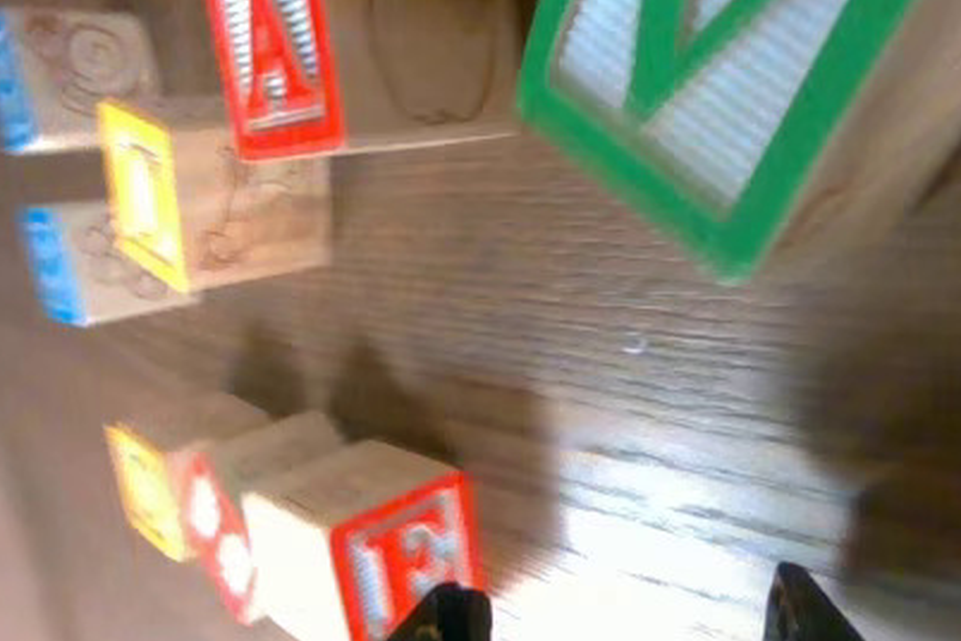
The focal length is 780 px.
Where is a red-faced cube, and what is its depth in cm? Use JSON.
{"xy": [362, 524], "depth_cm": 13.4}
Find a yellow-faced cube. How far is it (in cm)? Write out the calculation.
Position in the image: (223, 218)
Edge pixels: (112, 199), (326, 181)
Apparent span = √((326 - 112)² + (199 - 181)²) = 215 px
Real span ≈ 4.1 cm
Depth = focal length × real span / apparent span = 780 × 4.1 / 215 = 14.9 cm
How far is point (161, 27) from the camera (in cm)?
19.0
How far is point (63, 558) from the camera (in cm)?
48.0
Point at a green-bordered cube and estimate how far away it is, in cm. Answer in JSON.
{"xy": [770, 60], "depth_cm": 5.5}
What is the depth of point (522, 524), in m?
0.142
